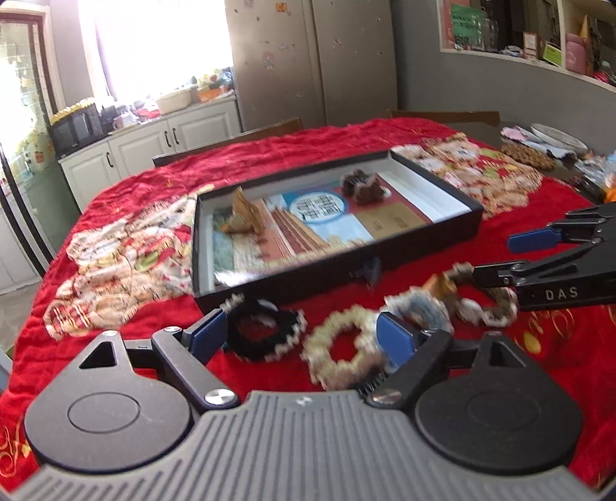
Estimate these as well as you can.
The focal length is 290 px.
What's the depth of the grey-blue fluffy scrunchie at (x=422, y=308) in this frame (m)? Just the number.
0.186
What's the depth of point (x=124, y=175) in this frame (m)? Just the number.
1.645
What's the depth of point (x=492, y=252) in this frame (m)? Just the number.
0.276
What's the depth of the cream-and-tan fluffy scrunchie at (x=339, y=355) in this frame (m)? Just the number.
0.210
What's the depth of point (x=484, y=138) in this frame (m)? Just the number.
0.639
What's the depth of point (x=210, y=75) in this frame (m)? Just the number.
1.630
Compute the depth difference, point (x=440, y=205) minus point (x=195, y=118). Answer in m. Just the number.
-1.254
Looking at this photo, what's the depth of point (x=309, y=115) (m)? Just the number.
1.438
